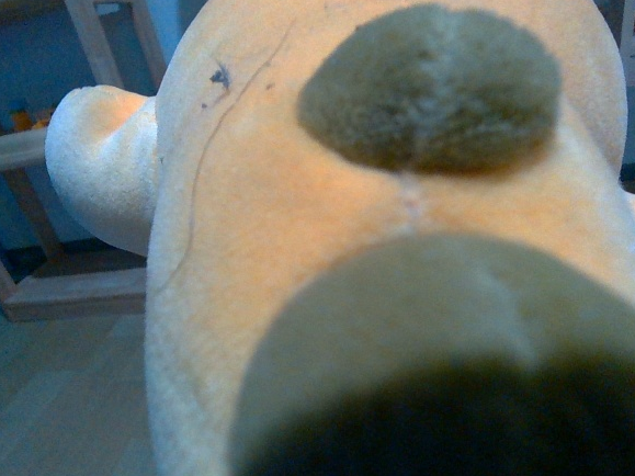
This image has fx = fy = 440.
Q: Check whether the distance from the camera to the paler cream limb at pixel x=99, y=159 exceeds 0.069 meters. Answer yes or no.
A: yes
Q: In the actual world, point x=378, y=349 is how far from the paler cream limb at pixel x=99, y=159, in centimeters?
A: 9.6 centimeters
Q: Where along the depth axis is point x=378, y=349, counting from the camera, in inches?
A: 2.4 inches
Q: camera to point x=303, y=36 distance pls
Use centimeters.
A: 7.8 centimeters
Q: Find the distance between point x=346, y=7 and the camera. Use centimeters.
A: 8.0 centimeters
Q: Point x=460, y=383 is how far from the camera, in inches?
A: 2.3 inches
